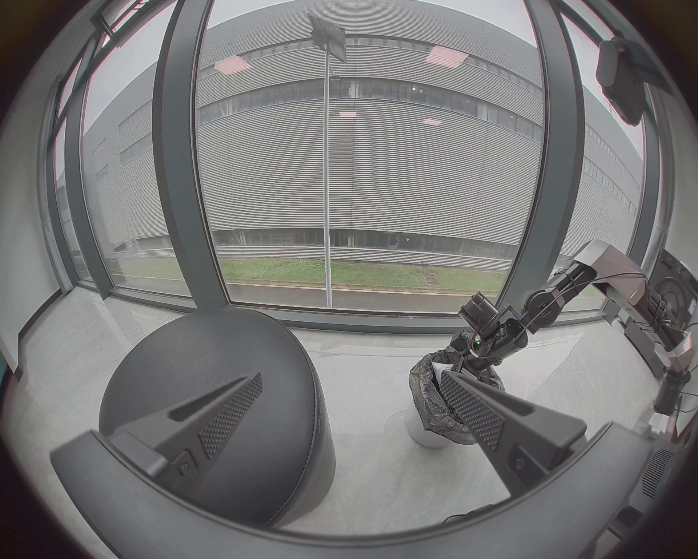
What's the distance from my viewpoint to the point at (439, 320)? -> 84.4 cm
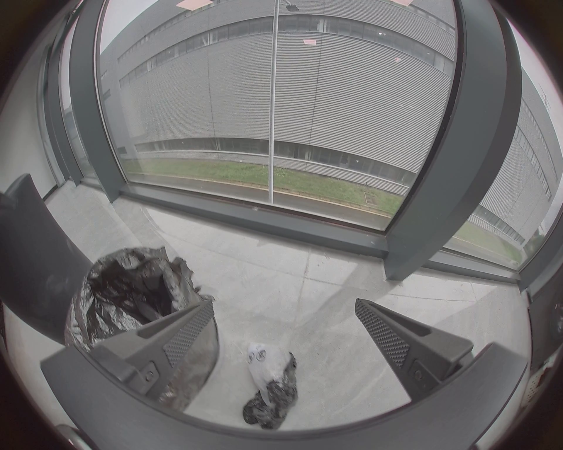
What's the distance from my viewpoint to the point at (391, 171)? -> 35.8 cm
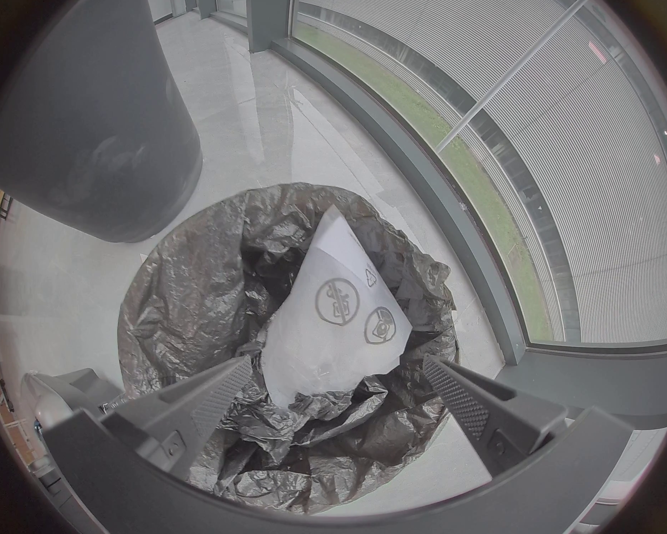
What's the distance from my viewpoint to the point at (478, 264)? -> 36.9 cm
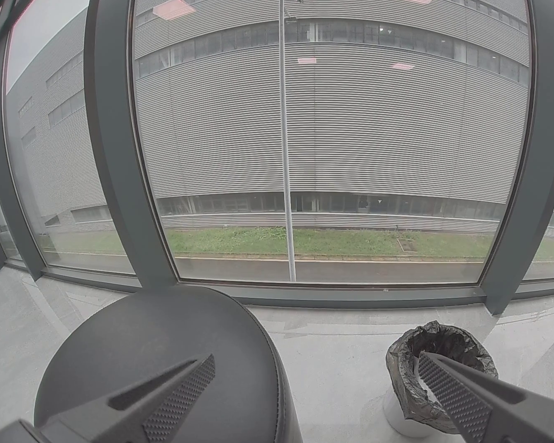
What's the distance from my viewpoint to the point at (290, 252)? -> 82.5 cm
